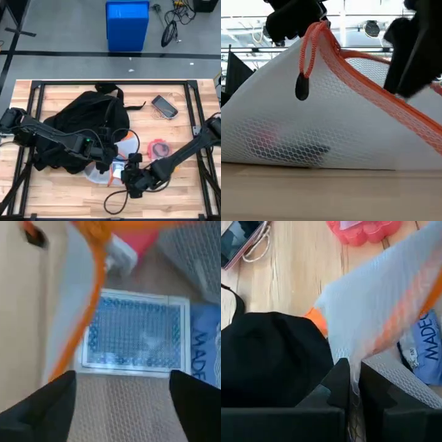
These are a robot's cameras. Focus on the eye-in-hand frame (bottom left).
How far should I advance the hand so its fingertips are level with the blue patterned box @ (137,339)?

3.0 inches

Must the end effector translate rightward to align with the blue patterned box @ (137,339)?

Yes

